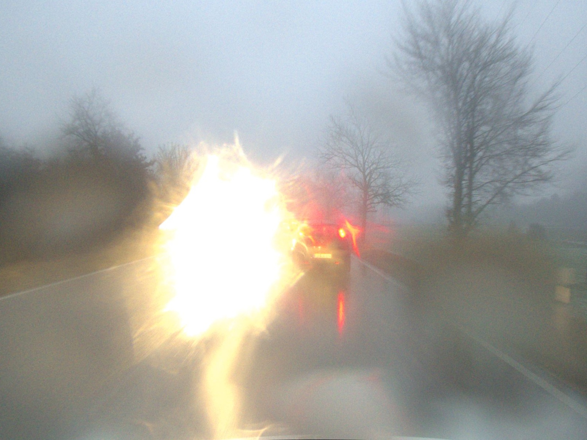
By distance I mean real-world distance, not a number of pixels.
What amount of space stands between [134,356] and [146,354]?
204 millimetres

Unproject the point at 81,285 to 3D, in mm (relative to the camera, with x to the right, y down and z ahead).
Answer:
(-4735, 1386, 13426)

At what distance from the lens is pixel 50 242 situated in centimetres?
2298

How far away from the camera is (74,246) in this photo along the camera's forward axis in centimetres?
2669

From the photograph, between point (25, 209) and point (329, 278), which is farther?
point (25, 209)

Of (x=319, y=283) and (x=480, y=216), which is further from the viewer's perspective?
(x=480, y=216)

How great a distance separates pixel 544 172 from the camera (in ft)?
68.7

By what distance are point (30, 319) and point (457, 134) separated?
17465 mm

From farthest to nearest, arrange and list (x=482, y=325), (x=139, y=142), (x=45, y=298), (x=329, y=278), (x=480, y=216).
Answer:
(x=139, y=142) > (x=480, y=216) > (x=329, y=278) > (x=45, y=298) > (x=482, y=325)

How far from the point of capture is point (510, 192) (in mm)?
23183

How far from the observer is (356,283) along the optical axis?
15.7 m

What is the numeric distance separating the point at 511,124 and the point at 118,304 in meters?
17.2

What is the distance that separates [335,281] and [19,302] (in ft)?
25.6

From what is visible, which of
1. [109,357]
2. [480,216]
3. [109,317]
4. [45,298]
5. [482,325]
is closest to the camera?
[109,357]

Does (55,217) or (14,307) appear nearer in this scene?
(14,307)

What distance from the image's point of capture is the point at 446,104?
21359 mm

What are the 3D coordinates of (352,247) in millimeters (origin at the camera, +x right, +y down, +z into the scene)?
(1575, 709, 15760)

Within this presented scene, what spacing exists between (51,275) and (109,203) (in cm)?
1754

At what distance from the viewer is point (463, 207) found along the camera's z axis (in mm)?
24467

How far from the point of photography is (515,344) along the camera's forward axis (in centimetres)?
735

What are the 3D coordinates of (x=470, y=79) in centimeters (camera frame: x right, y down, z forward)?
(660, -499, 2181)

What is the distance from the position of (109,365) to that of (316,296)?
995 centimetres

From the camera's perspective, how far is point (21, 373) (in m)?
5.93
